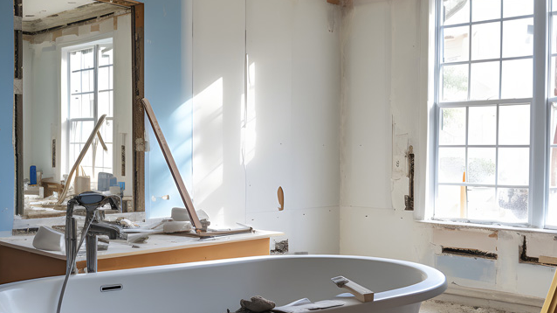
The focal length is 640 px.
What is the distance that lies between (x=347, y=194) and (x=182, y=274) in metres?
2.84

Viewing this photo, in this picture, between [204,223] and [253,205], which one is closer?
[204,223]

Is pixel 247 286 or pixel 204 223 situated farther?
pixel 204 223

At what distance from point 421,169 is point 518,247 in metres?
0.89

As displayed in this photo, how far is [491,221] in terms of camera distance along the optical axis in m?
4.65

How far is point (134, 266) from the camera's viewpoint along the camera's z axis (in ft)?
9.96

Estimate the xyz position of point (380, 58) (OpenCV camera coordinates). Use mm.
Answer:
(787, -763, 5176)

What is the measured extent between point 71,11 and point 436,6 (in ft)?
8.91

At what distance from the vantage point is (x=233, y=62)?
452 centimetres

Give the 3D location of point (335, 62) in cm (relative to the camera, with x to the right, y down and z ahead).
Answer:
(46, -76, 536)

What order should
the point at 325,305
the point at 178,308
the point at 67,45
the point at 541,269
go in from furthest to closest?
the point at 541,269 → the point at 67,45 → the point at 178,308 → the point at 325,305

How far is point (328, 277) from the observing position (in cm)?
298

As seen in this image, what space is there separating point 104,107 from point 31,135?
50 centimetres

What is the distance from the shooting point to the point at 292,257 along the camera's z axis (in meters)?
3.01

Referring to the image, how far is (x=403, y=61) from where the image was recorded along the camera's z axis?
5.03 meters

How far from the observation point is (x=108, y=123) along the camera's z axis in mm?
3790

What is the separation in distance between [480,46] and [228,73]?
71.3 inches

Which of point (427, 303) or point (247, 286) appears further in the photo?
point (427, 303)

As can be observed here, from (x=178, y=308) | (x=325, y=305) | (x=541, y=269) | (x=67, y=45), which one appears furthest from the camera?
(x=541, y=269)

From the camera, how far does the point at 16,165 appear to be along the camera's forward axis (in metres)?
3.33

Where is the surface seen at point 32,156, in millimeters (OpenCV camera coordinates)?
(-1347, -4, 3405)

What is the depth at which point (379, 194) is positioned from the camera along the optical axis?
515 cm

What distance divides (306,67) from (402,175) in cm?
111
